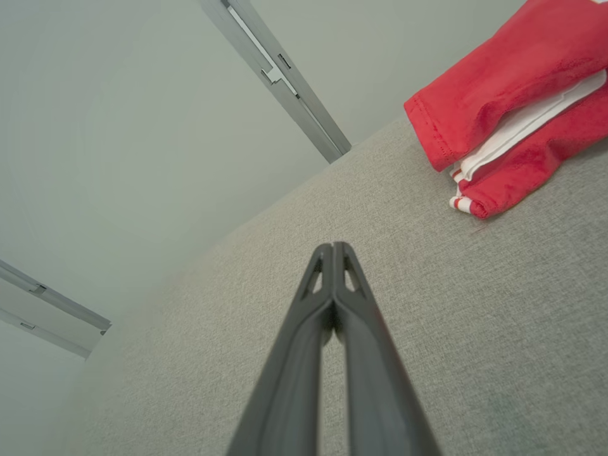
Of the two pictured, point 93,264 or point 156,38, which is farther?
point 93,264

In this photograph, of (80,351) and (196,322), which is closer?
(196,322)

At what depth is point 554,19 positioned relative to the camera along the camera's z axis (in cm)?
18.7

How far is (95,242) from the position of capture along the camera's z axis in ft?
2.74

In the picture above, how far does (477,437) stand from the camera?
14.0 cm

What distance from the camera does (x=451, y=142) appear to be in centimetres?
22.6

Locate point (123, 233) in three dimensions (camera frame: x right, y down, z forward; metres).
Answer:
(-0.466, 0.014, 0.824)

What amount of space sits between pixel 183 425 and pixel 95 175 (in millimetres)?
658

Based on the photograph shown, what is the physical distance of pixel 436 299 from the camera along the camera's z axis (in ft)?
0.63

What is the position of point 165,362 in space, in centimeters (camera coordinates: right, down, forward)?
(-15.5, 15.1, 35.6)

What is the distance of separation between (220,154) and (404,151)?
1.635 feet

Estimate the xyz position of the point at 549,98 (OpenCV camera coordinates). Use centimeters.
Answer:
(15.9, -8.4, 18.7)

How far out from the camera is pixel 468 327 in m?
0.17

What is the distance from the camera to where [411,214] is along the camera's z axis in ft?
0.82

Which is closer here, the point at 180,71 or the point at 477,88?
the point at 477,88

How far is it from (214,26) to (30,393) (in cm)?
98.4

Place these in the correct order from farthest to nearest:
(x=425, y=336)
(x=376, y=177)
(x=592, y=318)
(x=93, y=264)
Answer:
(x=93, y=264) > (x=376, y=177) > (x=425, y=336) > (x=592, y=318)

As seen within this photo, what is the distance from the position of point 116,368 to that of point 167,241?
45.1 cm

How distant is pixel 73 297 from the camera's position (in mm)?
940

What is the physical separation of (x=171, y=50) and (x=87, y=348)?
90.2cm

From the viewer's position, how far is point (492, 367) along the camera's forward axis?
0.15 metres

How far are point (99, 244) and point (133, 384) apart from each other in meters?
0.59

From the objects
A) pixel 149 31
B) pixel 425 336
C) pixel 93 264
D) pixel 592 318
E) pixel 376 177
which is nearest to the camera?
pixel 592 318
